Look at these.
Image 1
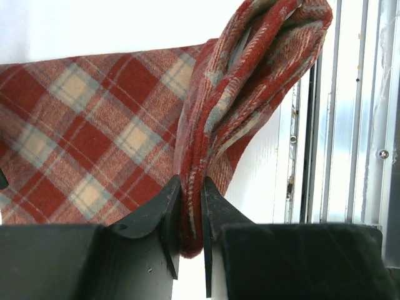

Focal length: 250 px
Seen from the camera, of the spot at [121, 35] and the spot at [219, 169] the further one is the spot at [121, 35].
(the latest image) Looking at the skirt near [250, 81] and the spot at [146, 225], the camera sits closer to the spot at [146, 225].
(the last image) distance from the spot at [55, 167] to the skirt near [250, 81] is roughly 24.2 centimeters
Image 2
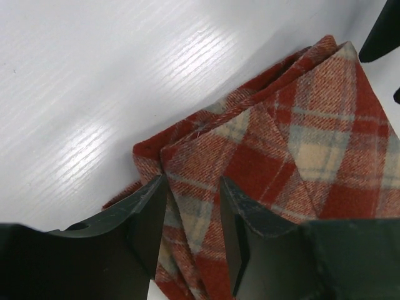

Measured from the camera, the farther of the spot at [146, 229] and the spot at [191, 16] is the spot at [191, 16].
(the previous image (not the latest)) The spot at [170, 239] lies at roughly 8.7 centimeters from the camera.
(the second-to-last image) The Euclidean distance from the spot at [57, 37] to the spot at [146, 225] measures 32.0 centimeters.
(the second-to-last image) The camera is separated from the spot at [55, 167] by 27.7 centimeters.
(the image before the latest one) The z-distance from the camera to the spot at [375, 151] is 28.8 centimeters.
